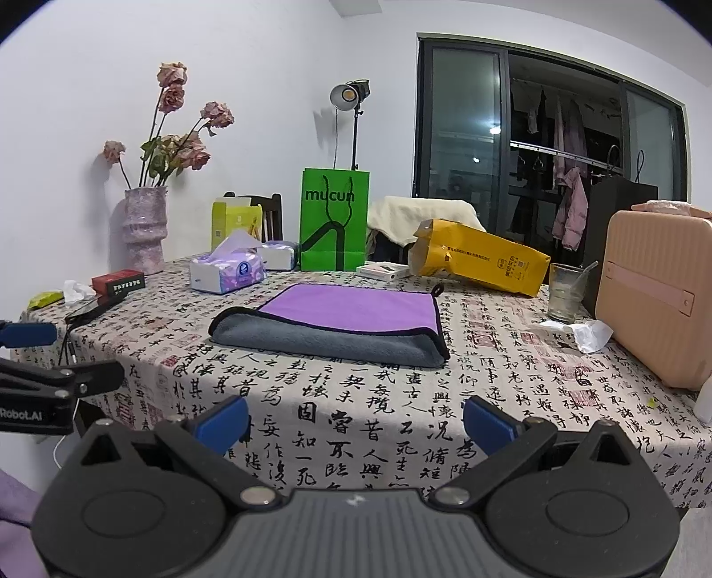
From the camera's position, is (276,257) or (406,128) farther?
(406,128)

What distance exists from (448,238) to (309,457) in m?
0.539

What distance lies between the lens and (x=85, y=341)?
0.371 metres

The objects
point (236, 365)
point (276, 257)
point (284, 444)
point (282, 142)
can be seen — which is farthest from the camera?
point (282, 142)

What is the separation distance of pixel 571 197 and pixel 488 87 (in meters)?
1.292

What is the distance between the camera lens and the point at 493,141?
79.18 inches

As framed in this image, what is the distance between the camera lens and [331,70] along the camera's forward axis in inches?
73.09

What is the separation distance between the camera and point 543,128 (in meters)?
2.686

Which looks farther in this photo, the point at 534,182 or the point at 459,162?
the point at 534,182

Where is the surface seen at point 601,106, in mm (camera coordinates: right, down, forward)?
(2776, -2427, 2403)

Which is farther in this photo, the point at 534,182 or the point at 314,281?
the point at 534,182

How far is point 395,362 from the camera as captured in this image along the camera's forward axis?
37.0 centimetres

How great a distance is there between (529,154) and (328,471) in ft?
11.228

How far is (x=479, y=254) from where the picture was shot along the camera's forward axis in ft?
2.289

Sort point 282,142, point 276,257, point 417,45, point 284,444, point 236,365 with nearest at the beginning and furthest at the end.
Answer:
point 284,444 → point 236,365 → point 276,257 → point 282,142 → point 417,45

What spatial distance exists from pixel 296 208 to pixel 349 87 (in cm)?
86.7

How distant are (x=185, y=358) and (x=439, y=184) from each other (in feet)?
7.524

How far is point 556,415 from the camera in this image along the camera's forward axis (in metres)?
0.269

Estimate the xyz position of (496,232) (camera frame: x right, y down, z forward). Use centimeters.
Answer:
(100.3, -62.7, 221.3)

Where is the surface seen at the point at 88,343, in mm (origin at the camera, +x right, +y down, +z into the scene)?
(-404, 38, 368)

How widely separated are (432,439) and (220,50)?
1.454 metres

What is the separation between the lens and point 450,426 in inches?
10.39

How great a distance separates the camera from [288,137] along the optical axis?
159.2 centimetres
